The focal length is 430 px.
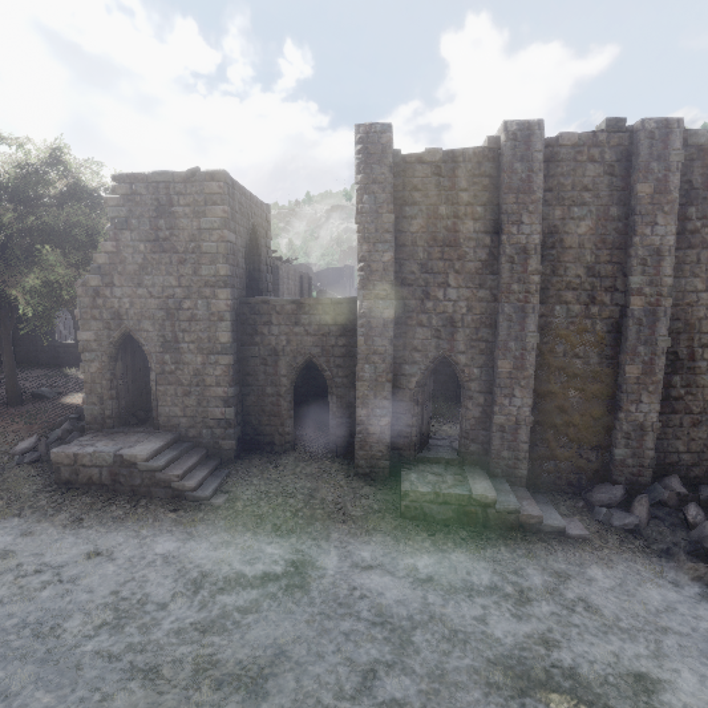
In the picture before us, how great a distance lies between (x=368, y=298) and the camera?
15.3m

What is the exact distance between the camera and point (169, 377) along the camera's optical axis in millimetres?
16424

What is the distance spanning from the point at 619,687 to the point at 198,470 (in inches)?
522

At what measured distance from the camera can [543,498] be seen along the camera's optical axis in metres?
15.2

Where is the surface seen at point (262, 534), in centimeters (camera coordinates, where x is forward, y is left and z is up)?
(1319, 285, -560)

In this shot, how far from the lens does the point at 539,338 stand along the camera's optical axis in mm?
15135

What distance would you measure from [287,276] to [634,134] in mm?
24616

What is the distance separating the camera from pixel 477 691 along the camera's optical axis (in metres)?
8.84

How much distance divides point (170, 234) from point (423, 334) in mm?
10002

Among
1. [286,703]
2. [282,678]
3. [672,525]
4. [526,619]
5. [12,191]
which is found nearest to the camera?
[286,703]

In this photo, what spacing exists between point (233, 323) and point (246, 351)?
1.38 m

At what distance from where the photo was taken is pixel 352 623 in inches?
409

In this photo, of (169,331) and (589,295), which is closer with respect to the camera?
(589,295)

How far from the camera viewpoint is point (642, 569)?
41.0 ft

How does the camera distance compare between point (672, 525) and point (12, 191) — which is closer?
point (672, 525)

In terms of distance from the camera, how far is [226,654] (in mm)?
9464

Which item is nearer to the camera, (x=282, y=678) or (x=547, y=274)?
(x=282, y=678)

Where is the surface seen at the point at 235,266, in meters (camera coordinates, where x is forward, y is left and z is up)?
(16.52, 4.60, 3.40)

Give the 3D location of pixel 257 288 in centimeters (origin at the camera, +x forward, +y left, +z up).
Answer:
(1955, 447, 299)

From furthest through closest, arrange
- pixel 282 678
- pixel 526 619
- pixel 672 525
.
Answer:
pixel 672 525 → pixel 526 619 → pixel 282 678

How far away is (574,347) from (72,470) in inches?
708

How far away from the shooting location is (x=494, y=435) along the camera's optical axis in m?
15.4

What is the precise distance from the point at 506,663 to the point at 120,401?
616 inches
